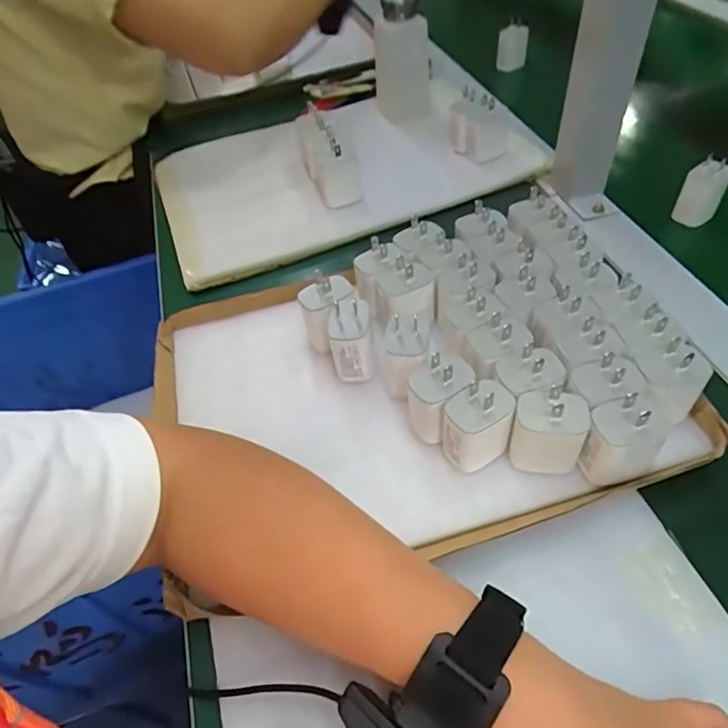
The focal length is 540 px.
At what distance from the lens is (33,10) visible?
53.0cm

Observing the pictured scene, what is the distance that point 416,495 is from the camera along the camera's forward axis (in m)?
0.34

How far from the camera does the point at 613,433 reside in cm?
30.3

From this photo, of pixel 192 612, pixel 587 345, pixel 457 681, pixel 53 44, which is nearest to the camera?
pixel 457 681

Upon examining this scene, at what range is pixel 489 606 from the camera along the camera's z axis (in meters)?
0.25

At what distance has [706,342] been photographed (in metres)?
0.56

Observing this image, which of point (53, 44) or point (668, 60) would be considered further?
point (668, 60)

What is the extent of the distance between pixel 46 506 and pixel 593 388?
0.29 metres

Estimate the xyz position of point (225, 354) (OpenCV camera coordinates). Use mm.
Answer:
(-116, -8, 449)

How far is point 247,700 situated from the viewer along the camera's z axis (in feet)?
0.93

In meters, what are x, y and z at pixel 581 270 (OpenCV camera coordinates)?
(0.157, -0.068, 0.388)

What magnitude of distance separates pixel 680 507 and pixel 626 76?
359 mm

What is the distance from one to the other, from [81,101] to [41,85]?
0.231 ft

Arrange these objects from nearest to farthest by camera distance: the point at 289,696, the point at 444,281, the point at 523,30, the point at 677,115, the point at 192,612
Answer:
the point at 289,696 → the point at 192,612 → the point at 444,281 → the point at 523,30 → the point at 677,115

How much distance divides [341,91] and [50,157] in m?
0.41

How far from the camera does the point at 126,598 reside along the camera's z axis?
55.7 cm

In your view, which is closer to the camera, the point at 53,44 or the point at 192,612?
the point at 192,612

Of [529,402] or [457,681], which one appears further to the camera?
[529,402]

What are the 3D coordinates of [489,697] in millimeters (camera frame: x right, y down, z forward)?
(49, 131, 212)

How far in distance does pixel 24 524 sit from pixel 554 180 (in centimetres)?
53.9

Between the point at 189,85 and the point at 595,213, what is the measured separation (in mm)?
499

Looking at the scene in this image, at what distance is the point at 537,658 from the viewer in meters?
0.23

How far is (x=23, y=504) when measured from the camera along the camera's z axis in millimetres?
224
